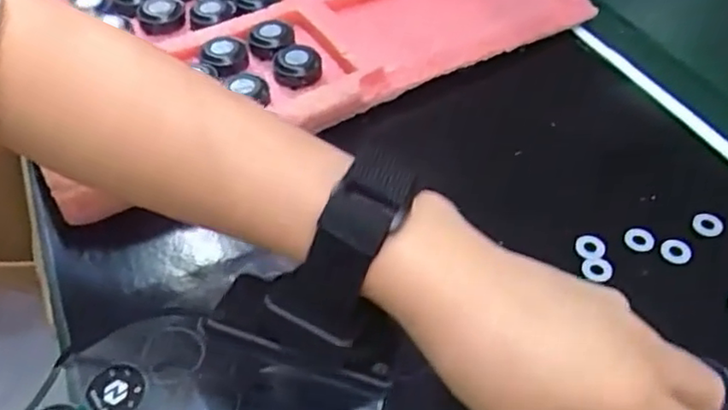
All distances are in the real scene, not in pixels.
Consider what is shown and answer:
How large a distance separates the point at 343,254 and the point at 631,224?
19.5 centimetres

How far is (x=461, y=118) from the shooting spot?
16.02 inches

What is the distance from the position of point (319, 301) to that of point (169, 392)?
86mm

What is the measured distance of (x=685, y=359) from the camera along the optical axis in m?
0.229

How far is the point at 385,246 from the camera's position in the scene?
0.687ft

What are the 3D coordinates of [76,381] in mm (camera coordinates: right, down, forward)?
(-120, 74, 278)

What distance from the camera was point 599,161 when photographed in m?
0.380

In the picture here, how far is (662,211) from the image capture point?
348 millimetres

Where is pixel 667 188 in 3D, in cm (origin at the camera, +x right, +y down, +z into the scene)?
(16.4, -0.9, 35.7)

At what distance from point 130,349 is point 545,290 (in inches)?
7.18

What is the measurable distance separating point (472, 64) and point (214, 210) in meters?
0.235

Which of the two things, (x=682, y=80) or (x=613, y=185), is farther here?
(x=682, y=80)

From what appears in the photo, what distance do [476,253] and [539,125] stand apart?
196 mm

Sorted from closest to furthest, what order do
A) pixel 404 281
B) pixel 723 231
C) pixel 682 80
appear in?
pixel 404 281 → pixel 723 231 → pixel 682 80

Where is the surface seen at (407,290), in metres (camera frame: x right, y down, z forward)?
(0.014, 0.027, 0.212)

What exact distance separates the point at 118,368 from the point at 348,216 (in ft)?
0.453

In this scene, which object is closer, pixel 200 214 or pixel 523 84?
pixel 200 214

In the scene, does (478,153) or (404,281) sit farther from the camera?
(478,153)

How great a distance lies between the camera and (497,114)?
0.406 m

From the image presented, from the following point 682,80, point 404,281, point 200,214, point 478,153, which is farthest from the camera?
point 682,80

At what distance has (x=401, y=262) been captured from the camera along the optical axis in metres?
0.209

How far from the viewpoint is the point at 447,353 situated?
0.706 feet

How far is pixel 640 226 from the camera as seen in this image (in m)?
0.343
